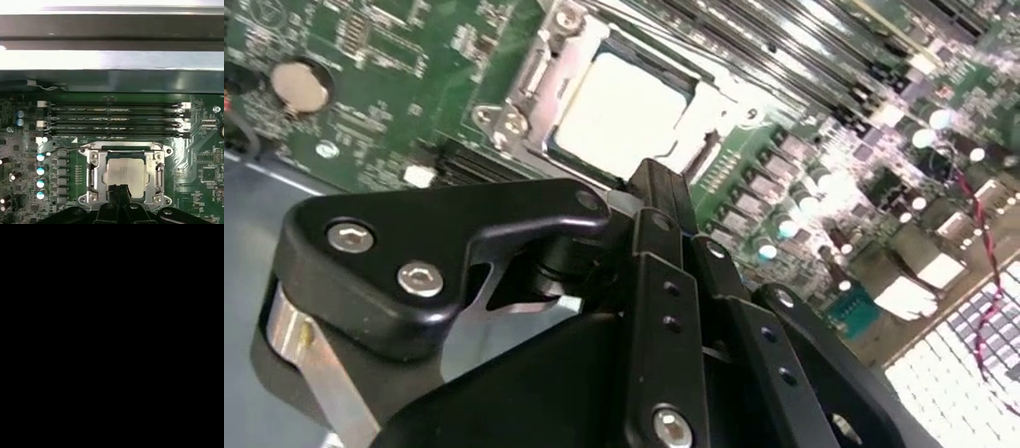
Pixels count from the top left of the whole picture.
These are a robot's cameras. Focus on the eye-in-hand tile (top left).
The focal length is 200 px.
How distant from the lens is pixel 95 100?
214mm

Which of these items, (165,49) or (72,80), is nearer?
(165,49)

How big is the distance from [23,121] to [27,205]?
95 mm

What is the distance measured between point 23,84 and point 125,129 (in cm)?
11.1

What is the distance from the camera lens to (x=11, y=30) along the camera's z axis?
0.065 m

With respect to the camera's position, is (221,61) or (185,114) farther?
(185,114)

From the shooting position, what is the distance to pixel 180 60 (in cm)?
6.7

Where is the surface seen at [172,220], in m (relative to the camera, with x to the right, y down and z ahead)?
(0.031, 0.056, 0.100)

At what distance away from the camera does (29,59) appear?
66mm

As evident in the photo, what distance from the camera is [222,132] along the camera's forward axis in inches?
8.34

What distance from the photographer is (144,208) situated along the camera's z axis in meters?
0.110

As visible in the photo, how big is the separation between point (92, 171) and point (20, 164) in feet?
0.268

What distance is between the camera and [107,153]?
8.19 inches

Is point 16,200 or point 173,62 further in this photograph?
point 16,200

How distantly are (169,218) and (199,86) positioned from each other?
4.39 inches

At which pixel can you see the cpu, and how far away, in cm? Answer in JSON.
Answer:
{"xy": [125, 174], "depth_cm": 20.6}

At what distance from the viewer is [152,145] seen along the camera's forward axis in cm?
21.3

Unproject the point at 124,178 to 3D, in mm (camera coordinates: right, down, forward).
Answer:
(13, 71, 206)
